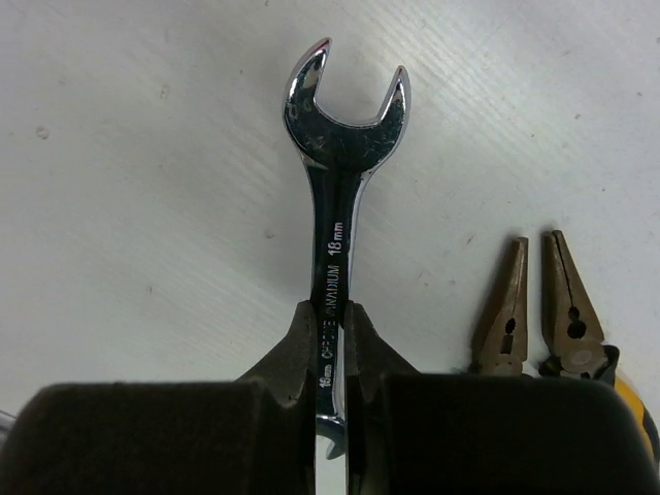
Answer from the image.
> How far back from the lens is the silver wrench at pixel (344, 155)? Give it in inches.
4.5 inches from the camera.
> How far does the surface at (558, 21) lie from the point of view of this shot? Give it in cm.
Roughly 12.7 centimetres from the viewpoint.
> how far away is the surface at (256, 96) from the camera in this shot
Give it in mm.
135 millimetres or so.
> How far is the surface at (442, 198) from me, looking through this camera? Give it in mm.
About 152 millimetres.
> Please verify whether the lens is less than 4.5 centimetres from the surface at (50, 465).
yes
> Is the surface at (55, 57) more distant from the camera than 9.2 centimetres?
yes
